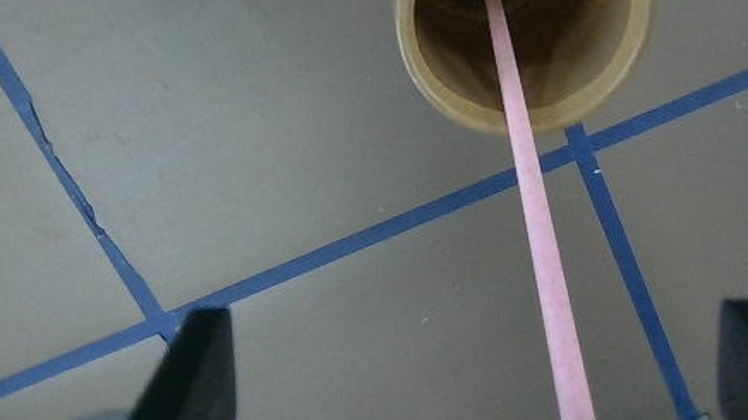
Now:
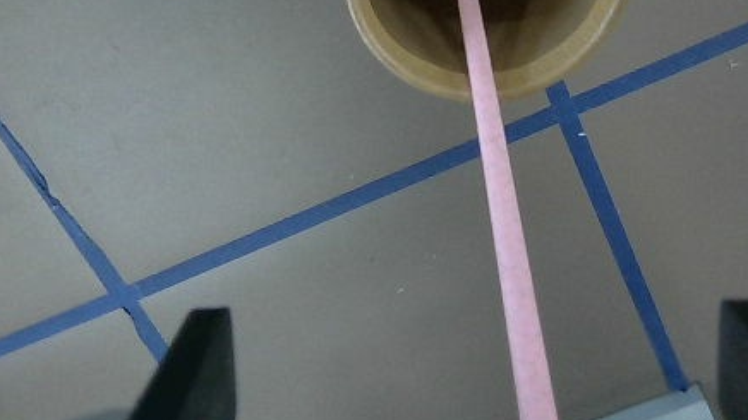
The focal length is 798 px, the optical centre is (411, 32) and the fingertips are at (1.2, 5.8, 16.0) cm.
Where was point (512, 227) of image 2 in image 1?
[548, 247]
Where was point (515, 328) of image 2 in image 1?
[554, 334]
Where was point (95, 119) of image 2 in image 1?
[142, 152]
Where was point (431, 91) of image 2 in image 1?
[471, 126]
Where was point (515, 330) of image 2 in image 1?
[554, 337]
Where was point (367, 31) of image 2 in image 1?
[416, 72]
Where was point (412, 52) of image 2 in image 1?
[454, 91]
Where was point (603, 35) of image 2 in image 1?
[626, 76]
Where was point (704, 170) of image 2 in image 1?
[712, 206]
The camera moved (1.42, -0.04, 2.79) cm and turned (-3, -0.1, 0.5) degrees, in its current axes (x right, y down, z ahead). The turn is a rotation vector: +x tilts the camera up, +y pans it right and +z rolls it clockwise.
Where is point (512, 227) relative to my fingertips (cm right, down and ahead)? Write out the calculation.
Same point in image 1: (548, 247)
Lens distortion: small
Without the rotation = (548, 247) rotated by (3, 0.1, -0.5) degrees = (549, 202)
Shift in x = 549 - 512 = 37 px
Pixels from centre = 549 - 411 = 138 px
Depth = (focal length * move right - pixels from centre * move ahead) / shift = (798 * 1.42 - 138 * 2.79) / 37 = (1133.16 - 385.02) / 37 = 748.14 / 37 = 20.2 cm
Right of the camera = (x - centre x) * depth / focal length = (512 - 411) * 20.2 / 798 = 2.6 cm
Down from the camera = (y - centre y) * depth / focal length = (227 - 32) * 20.2 / 798 = 4.9 cm
Offset = (right, down, depth) - fingertips = (2.6, 4.9, 20.2) - (1.2, 5.8, 16.0) = (1.4, -0.9, 4.2) cm
Between the fingers? no
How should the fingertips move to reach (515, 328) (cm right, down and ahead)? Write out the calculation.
Same point in image 1: (554, 334)
Lens distortion: small
Without the rotation = (554, 334) rotated by (3, 0.1, -0.5) degrees = (555, 286)
Shift in y = 286 - 328 = -42 px
Pixels from centre = 286 - 32 = 254 px
Depth = (focal length * move down - pixels from centre * move ahead) / shift = (798 * (-0.04) - 254 * 2.79) / (-42) = (-31.92 - 708.66) / (-42) = -740.58 / (-42) = 17.6 cm
Right of the camera = (x - centre x) * depth / focal length = (515 - 411) * 17.6 / 798 = 2.3 cm
Down from the camera = (y - centre y) * depth / focal length = (328 - 32) * 17.6 / 798 = 6.5 cm
Offset = (right, down, depth) - fingertips = (2.3, 6.5, 17.6) - (1.2, 5.8, 16.0) = (1.1, 0.7, 1.6) cm
Between the fingers? maybe
